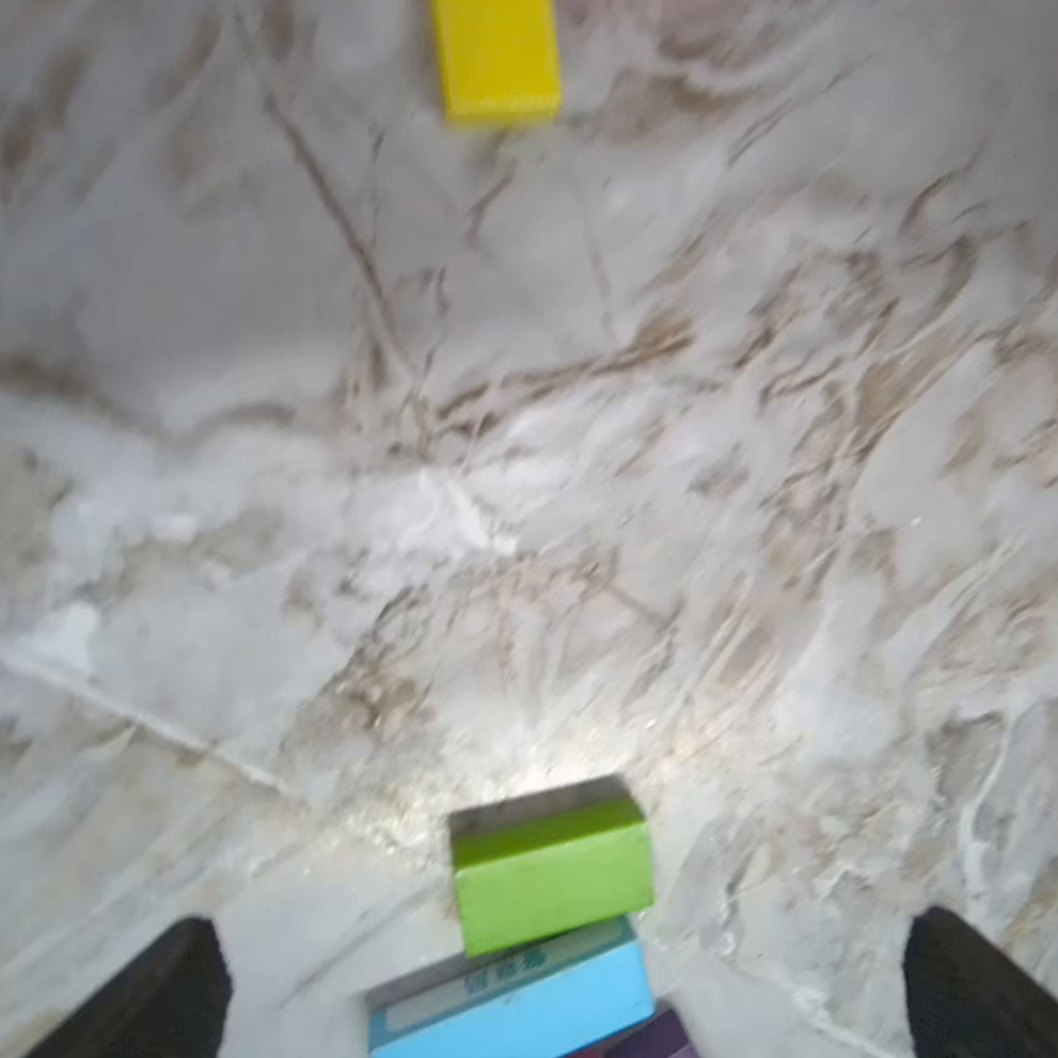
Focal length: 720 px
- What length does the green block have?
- 59 mm
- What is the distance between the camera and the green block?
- 215 mm
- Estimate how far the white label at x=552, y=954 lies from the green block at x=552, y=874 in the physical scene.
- 32 mm
